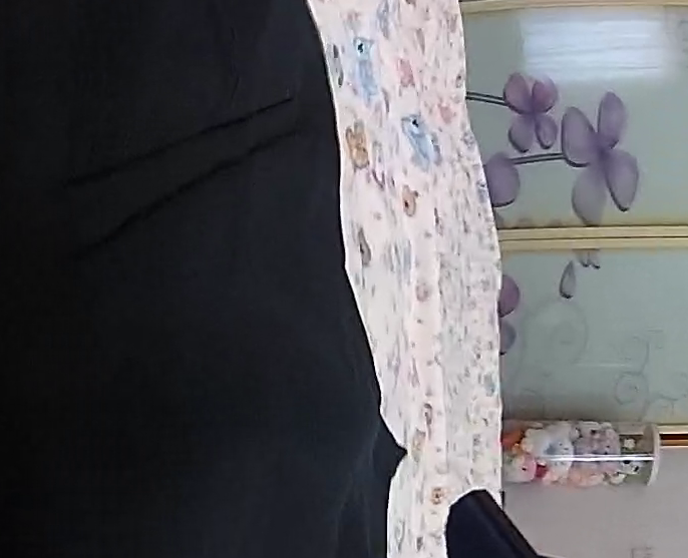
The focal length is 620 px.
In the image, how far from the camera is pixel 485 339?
1.292 meters

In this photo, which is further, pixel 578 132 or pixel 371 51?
pixel 578 132

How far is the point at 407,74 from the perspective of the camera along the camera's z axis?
559 millimetres

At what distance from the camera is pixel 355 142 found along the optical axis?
40.2 centimetres

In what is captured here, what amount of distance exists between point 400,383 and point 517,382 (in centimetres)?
217.7

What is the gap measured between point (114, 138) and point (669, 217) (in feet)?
7.948

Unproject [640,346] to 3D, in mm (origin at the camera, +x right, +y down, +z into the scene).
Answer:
(1245, 245, 2337)

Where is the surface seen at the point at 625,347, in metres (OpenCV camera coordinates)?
(1.179, 0.251, 2.354)

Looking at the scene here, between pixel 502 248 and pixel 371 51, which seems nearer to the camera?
pixel 371 51

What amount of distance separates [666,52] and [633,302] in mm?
957

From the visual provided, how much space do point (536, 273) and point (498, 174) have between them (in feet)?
1.351

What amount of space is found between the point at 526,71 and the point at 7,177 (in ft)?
7.393

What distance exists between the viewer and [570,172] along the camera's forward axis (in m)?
2.181

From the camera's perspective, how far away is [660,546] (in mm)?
1934

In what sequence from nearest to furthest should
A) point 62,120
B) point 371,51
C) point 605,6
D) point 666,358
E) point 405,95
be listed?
point 62,120, point 371,51, point 405,95, point 605,6, point 666,358

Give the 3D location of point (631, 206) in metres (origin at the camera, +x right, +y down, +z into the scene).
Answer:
(1.107, -0.283, 2.159)

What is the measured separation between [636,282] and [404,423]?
2.065 meters

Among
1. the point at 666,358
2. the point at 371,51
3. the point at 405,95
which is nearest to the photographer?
the point at 371,51

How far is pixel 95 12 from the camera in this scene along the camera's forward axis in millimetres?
97

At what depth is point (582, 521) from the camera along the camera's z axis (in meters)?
2.118

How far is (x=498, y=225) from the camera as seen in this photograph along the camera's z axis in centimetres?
232.3

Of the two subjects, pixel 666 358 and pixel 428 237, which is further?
pixel 666 358

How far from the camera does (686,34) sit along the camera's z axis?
1.862m
